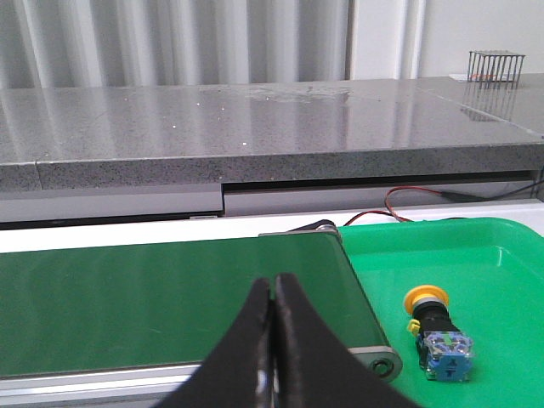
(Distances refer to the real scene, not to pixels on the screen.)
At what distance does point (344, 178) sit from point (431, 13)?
73.8 centimetres

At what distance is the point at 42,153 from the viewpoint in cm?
56.8

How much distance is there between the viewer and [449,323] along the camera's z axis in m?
0.349

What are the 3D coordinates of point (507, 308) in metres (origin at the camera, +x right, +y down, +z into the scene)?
(0.229, 0.110, 0.406)

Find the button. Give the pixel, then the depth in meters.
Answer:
[438, 333], 0.340 meters

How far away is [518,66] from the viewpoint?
1083 millimetres

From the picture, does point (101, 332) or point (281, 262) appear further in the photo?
point (281, 262)

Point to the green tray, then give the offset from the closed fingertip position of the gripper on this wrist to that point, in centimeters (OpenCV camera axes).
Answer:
(477,255), offset (24.1, 4.0, 37.8)

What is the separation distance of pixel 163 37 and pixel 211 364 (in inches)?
42.06

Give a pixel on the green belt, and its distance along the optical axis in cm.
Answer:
[170,297], 32.4 cm

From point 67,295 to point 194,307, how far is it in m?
0.102

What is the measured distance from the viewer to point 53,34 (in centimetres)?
99.3

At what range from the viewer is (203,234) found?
21.87 inches

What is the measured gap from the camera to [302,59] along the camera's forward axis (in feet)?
3.608

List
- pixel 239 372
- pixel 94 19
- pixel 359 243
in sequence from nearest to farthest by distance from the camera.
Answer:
pixel 239 372 < pixel 359 243 < pixel 94 19

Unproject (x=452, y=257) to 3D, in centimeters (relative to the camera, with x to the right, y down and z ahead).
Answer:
(21.4, 7.3, 49.2)

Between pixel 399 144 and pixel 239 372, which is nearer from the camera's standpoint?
pixel 239 372

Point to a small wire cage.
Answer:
(494,66)

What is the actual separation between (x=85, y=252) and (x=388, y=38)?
99.2 cm

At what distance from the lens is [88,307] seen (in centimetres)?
31.5

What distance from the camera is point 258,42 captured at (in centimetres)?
106.5
